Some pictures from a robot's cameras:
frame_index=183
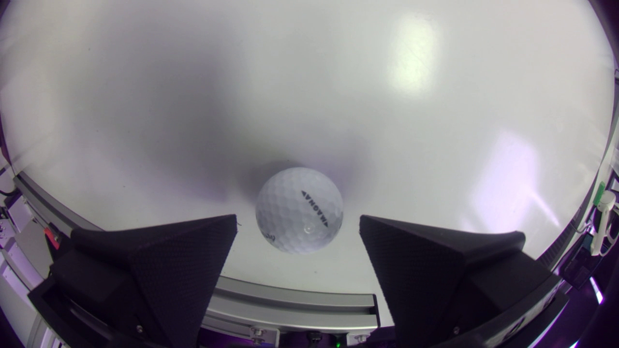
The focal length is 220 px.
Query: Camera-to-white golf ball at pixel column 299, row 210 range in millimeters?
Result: 92
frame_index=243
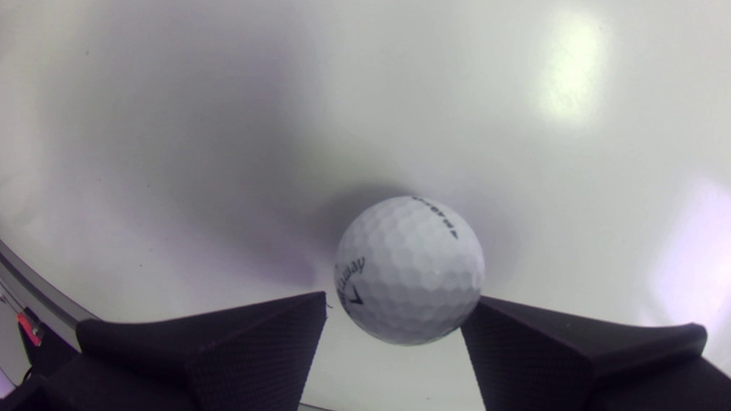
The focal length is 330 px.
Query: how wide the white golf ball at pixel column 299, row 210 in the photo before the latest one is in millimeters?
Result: 41
